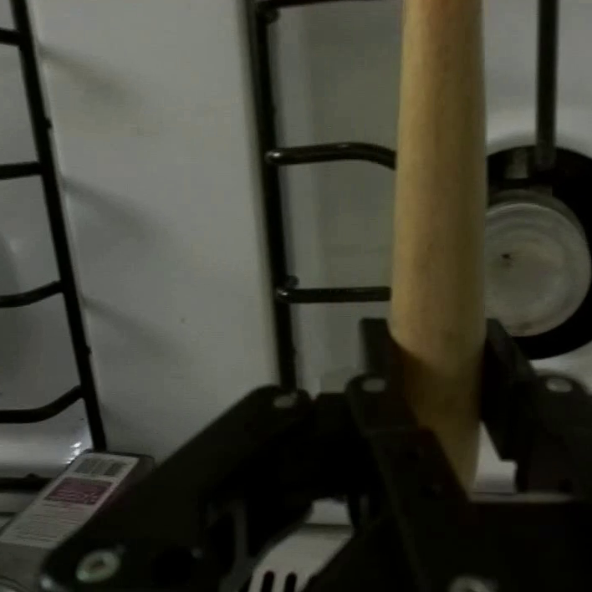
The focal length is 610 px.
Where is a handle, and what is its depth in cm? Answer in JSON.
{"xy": [441, 175], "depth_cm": 14.7}
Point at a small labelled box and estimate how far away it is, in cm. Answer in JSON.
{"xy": [68, 499], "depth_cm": 27.8}
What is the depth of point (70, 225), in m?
0.296
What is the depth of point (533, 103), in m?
0.269
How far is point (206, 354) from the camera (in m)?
0.301
